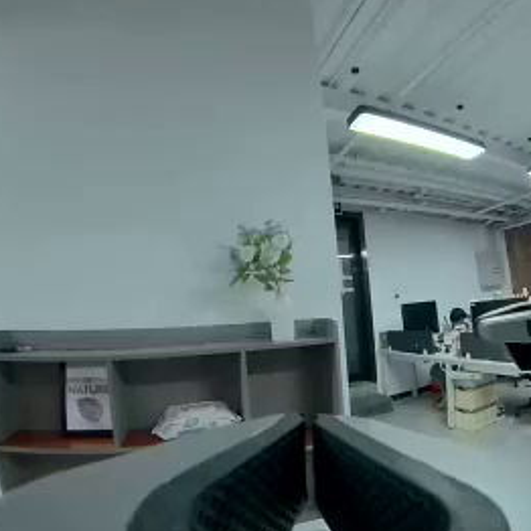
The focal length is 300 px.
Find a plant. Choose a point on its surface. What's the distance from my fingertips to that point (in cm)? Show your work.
Where the fingertips would meet: at (329, 407), depth ≈ 11.0 cm
Plant: at (262, 254), depth ≈ 73.5 cm
Ahead = object depth - fingertip depth = 73.5 - 11.0 = 62.5 cm
Right of the fingertips ≈ -11.9 cm
Down from the fingertips ≈ -8.5 cm
Distance = √(ahead² + right² + down²) = √(62.5² + (-11.9)² + (-8.5)²) = 64.2 cm
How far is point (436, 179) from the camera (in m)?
3.566
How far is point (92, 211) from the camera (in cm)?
74.1
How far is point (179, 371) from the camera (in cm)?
76.6
